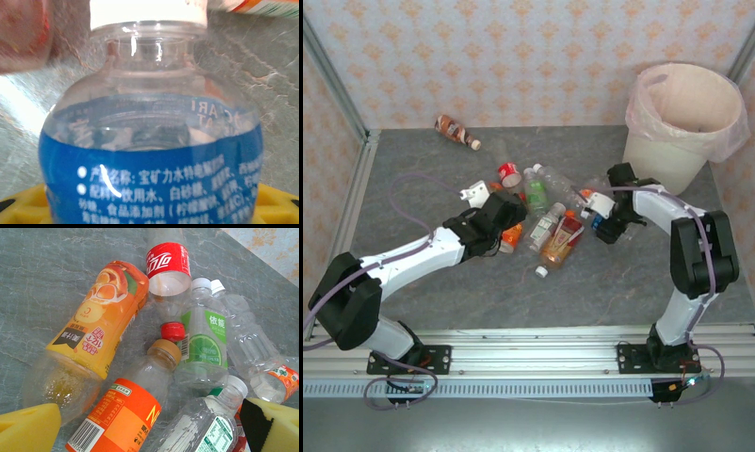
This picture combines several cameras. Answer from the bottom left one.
gripper-frame in-plane gripper move to the orange juice bottle located at (100, 337) ... left: 4.5 centimetres, up: 0.2 centimetres
distance, fingertips to the orange-label bottle located at (124, 415) ... 7.5 centimetres
vertical aim offset for the red-label bottle located at (168, 261), gripper frame ... up: 6.2 centimetres
the green-label bottle located at (205, 337) lateral offset from the gripper axis ... right: 6.9 centimetres
the red-label bottle located at (168, 261) left or right of hand ... right
